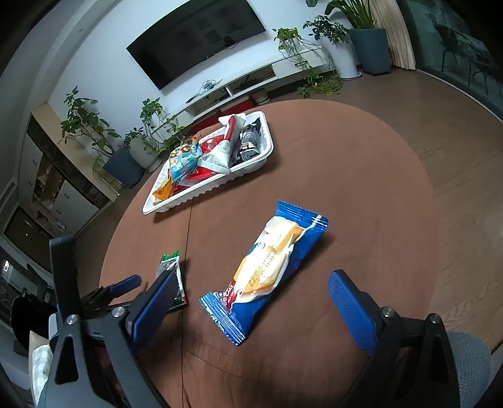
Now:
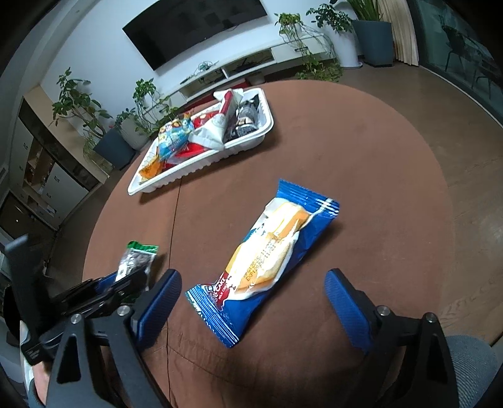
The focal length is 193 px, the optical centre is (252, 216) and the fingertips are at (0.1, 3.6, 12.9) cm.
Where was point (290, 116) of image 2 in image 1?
[290, 138]
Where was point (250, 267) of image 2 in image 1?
[253, 275]
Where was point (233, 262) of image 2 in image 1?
[240, 272]
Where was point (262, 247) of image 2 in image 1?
[264, 258]
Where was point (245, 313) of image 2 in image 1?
[250, 314]
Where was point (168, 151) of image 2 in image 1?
[179, 174]
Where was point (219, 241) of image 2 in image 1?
[228, 255]
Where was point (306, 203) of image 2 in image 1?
[300, 220]
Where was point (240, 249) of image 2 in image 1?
[245, 261]
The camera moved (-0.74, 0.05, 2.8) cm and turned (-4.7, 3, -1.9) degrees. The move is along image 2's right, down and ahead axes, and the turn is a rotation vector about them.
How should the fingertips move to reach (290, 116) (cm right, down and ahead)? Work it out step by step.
Match in image 1: (290, 138)
Lens distortion: too large to triangulate
Depth ~ 27.0 cm
Right of the camera ~ 6.0 cm
Down from the camera ~ -15.7 cm
From the fingertips = (right, down, depth) - fingertips = (6.0, -15.7, 27.0) - (0.1, 3.6, 12.9) = (5.9, -19.3, 14.1) cm
Between the fingers? no
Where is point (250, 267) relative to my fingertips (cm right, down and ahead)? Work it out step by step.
Match in image 1: (253, 275)
Lens distortion: small
Corrected for the turn = (253, 275) rotated by (4.7, -3, 1.9) degrees = (241, 258)
Parallax in x = 241 - 250 = -9 px, too small to triangulate
Depth ~ 13.0 cm
Right of the camera = (x - centre x) * depth / focal length = (250 - 252) * 13.0 / 193 = -0.1 cm
Down from the camera = (y - centre y) * depth / focal length = (267 - 216) * 13.0 / 193 = 3.4 cm
From the fingertips = (right, down, depth) - fingertips = (-0.1, 3.4, 13.0) - (0.1, 3.6, 12.9) = (-0.2, -0.2, 0.1) cm
Between the fingers? yes
